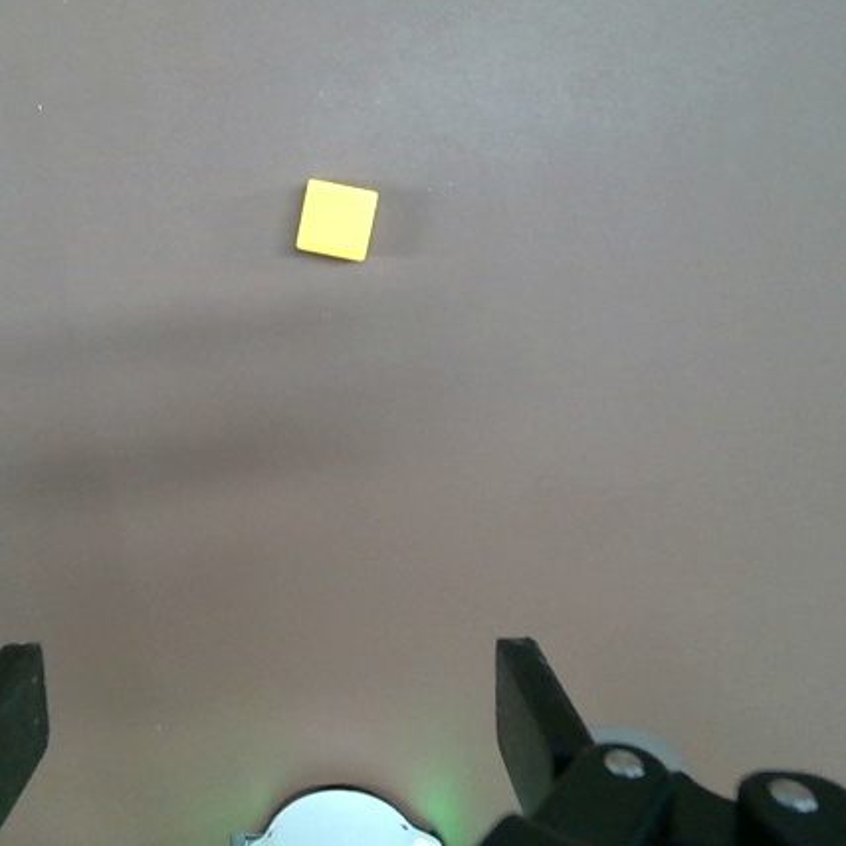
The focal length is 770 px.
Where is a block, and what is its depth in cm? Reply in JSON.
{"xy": [337, 220], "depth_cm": 54.3}
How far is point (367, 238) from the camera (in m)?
0.545
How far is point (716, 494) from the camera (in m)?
0.625
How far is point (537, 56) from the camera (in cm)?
55.6
